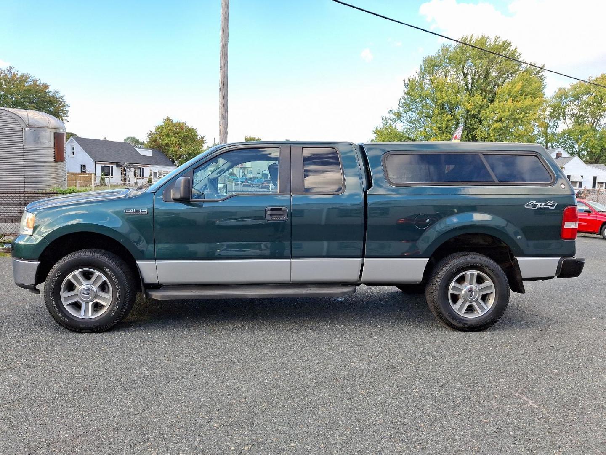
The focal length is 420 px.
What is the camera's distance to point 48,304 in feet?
13.4

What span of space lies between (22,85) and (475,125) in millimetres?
50155

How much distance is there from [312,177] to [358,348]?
5.78 feet

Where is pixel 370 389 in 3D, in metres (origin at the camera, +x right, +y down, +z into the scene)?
(0.50, 1.20, 3.08)

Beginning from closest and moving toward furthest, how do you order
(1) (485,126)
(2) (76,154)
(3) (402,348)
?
(3) (402,348) → (1) (485,126) → (2) (76,154)

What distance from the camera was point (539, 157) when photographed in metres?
4.51

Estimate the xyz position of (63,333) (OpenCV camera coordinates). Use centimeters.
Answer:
(-240, 106, 417)

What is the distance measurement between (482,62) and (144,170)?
145ft

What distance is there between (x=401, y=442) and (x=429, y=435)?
20 cm

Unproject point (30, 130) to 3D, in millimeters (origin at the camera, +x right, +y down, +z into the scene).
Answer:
(-6610, -2346, 10125)

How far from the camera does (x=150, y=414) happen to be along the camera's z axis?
8.86 ft

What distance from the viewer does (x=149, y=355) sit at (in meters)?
3.65

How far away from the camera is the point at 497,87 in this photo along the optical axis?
35812 mm

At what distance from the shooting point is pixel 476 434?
2527 millimetres

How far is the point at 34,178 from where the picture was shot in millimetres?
10438

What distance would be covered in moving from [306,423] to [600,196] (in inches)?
1435

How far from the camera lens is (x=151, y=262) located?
418cm

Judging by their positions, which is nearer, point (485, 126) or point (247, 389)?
point (247, 389)

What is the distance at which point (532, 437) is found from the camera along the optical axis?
2514 millimetres

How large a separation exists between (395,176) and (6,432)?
12.4 ft

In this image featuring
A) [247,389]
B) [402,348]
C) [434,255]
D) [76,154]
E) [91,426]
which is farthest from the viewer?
[76,154]

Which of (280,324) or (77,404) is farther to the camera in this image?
(280,324)

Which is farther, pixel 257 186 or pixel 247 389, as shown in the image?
pixel 257 186
